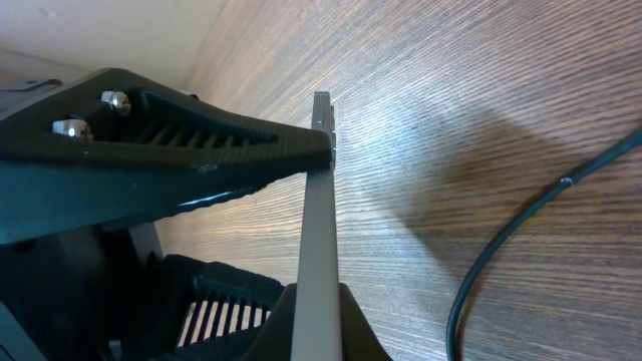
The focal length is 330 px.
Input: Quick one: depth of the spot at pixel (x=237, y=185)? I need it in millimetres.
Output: Approx. 80 mm.
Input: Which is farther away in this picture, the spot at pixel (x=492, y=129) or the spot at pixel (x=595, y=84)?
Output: The spot at pixel (x=492, y=129).
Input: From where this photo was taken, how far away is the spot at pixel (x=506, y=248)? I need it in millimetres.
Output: Approx. 140 mm.
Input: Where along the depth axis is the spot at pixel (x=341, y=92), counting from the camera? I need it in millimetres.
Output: Approx. 252 mm.
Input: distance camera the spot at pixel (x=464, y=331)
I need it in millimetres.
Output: Approx. 150 mm.
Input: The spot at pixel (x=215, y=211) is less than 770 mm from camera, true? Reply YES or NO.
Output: YES.
